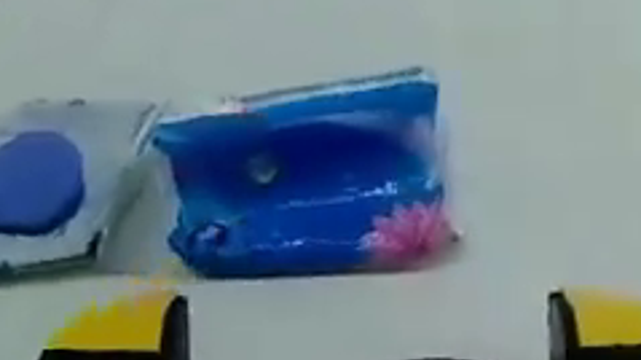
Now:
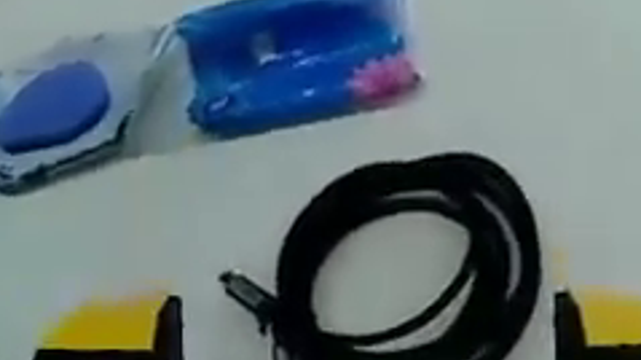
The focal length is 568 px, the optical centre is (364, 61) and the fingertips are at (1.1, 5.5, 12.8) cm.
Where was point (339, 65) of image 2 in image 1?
[356, 210]
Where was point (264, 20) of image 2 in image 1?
[264, 140]
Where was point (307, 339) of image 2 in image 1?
out of view
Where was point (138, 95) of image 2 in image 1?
[115, 197]
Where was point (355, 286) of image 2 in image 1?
out of view
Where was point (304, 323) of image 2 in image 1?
out of view
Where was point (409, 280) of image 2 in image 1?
out of view
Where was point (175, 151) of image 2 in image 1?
[157, 278]
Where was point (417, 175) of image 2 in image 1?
out of view
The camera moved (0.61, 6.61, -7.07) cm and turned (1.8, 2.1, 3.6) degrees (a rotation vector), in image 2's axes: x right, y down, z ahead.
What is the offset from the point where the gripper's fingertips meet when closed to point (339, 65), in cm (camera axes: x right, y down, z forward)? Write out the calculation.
In image 1: (356, 210)
Lens distortion: small
Without the rotation = (356, 210) rotated by (-1.8, -2.1, -3.6) degrees = (345, 230)
Shift in y = 230 − 65 = 165 px
Pixels from centre = 230 − 61 = 169 px
Depth = (focal length × move down − pixels from centre × move ahead) / shift = (568 × 6.61 − 169 × (-7.07)) / 165 = (3754.48 − (-1194.83)) / 165 = 4949.31 / 165 = 30.0 cm
Right of the camera = (x − centre x) × depth / focal length = (339 − 364) × 30.0 / 568 = -1.3 cm
Down from the camera = (y − centre y) × depth / focal length = (65 − 61) × 30.0 / 568 = 0.2 cm
Offset = (right, down, depth) − fingertips = (-1.3, 0.2, 30.0) − (1.1, 5.5, 12.8) = (-2.4, -5.3, 17.2) cm
Between the fingers? no
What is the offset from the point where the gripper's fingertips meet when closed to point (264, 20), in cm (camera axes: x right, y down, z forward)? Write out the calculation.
In image 1: (264, 140)
Lens distortion: small
Without the rotation = (264, 140) rotated by (-1.8, -2.1, -3.6) degrees = (248, 166)
Shift in y = 166 − 20 = 146 px
Pixels from centre = 166 − 61 = 105 px
Depth = (focal length × move down − pixels from centre × move ahead) / shift = (568 × 6.61 − 105 × (-7.07)) / 146 = (3754.48 − (-742.35)) / 146 = 4496.83 / 146 = 30.8 cm
Right of the camera = (x − centre x) × depth / focal length = (264 − 364) × 30.8 / 568 = -5.4 cm
Down from the camera = (y − centre y) × depth / focal length = (20 − 61) × 30.8 / 568 = -2.2 cm
Offset = (right, down, depth) − fingertips = (-5.4, -2.2, 30.8) − (1.1, 5.5, 12.8) = (-6.5, -7.7, 18.0) cm
Between the fingers? no
